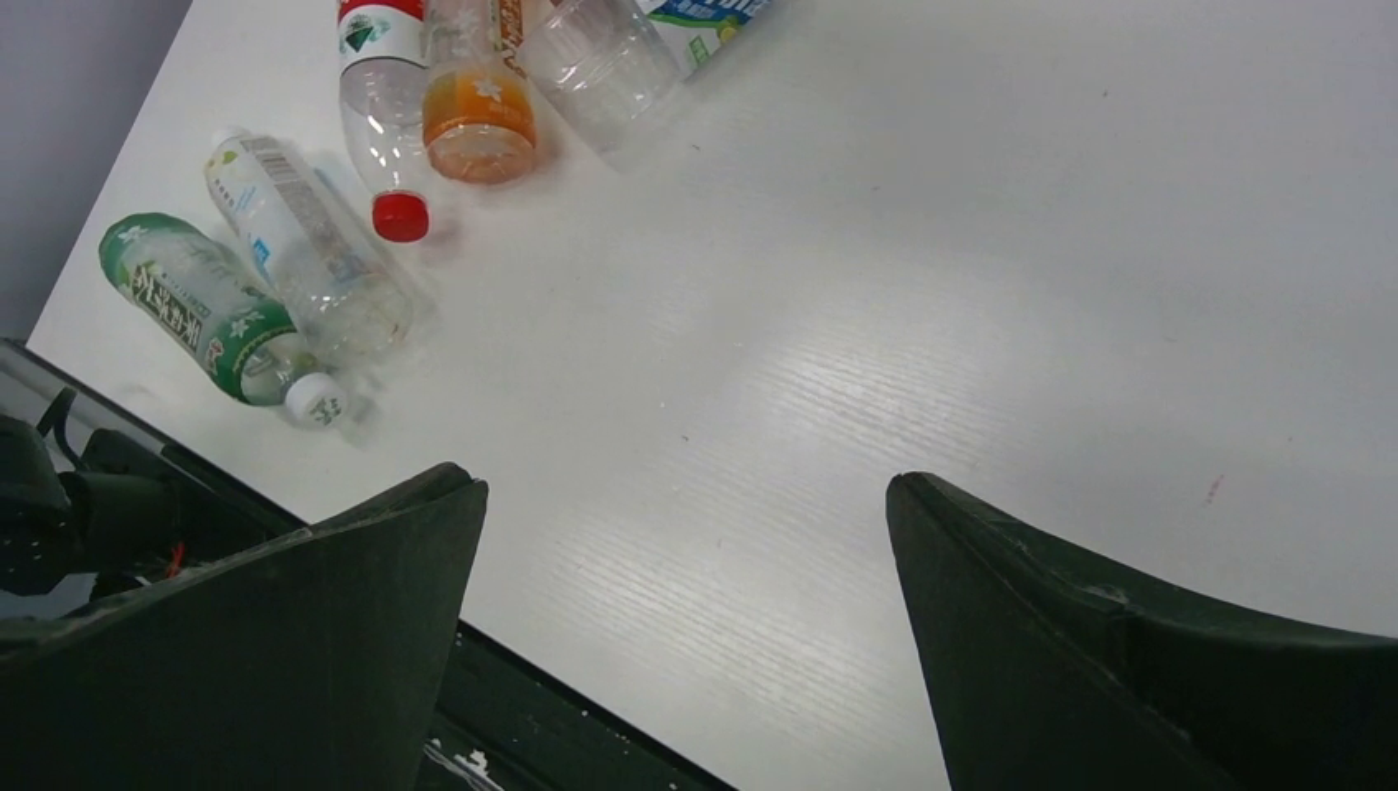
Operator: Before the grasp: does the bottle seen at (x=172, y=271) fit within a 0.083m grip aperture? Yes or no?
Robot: yes
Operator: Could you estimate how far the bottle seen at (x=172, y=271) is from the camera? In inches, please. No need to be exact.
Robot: 18in
